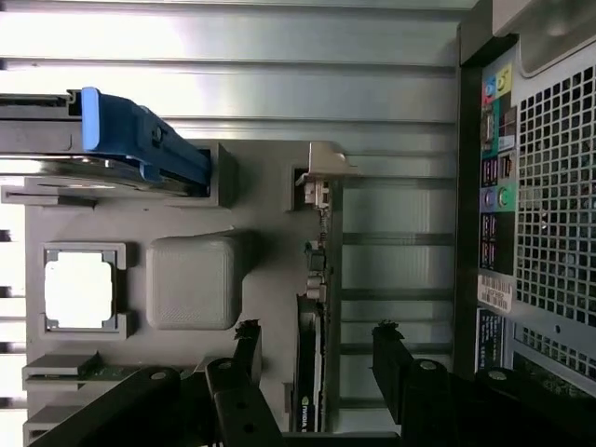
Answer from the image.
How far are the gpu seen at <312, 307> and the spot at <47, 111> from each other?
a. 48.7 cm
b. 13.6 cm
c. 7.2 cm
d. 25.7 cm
b
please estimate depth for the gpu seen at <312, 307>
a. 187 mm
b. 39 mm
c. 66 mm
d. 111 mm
a
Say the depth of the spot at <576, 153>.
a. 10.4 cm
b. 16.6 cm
b
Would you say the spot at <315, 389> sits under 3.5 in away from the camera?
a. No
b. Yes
a
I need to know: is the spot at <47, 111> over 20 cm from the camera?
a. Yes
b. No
b
